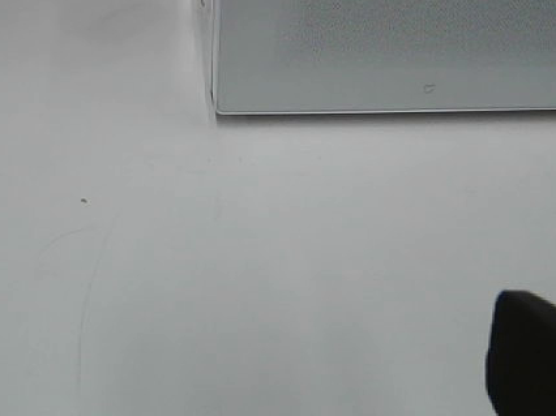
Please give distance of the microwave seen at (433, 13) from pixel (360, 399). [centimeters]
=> ~28.4 cm
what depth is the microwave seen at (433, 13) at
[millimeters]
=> Roughly 488 mm from the viewpoint.
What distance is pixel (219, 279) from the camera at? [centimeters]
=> 44.0 cm, roughly.
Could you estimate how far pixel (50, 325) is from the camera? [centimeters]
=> 40.6 cm from the camera.
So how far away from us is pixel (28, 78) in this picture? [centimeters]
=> Around 57.4 cm.
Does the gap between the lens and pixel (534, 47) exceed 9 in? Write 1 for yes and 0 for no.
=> 1
